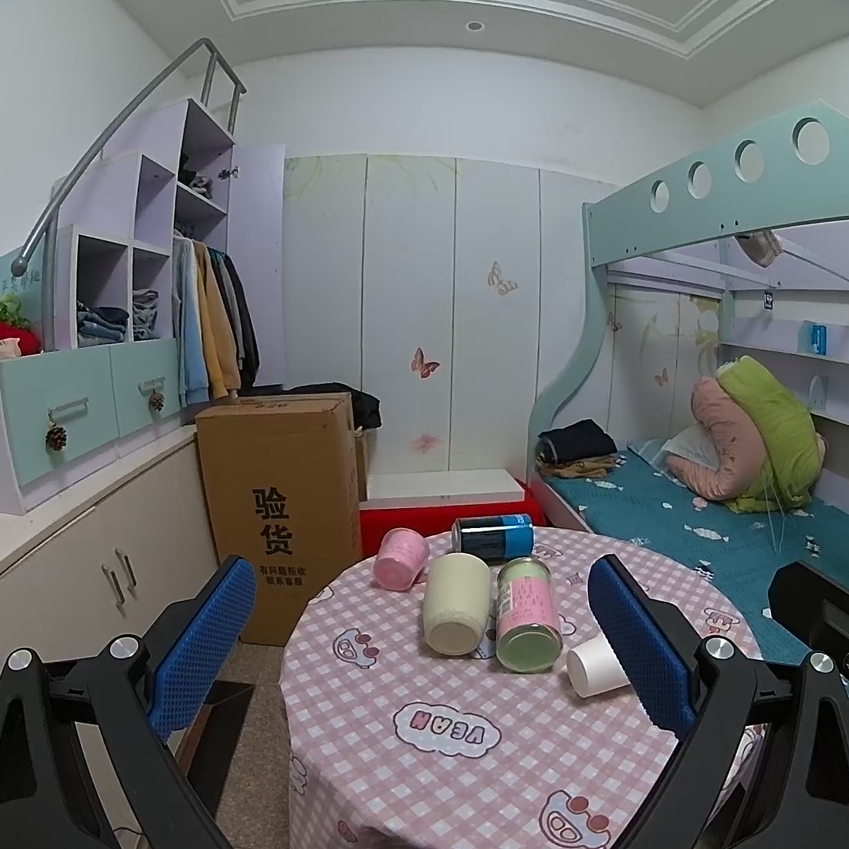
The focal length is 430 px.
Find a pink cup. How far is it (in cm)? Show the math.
Pixel: (404, 553)
Edges: (390, 589), (411, 529)
Apparent size = √((411 − 390)² + (589 − 529)²) = 64 px
Physical size ≈ 8.7 cm
Distance = focal length × physical size / apparent size = 430 × 8.7 / 64 = 58.5 cm
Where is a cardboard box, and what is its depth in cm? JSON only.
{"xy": [277, 460], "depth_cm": 114.4}
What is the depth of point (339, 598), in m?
0.523
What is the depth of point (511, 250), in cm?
173.9
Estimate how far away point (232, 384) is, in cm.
133.8
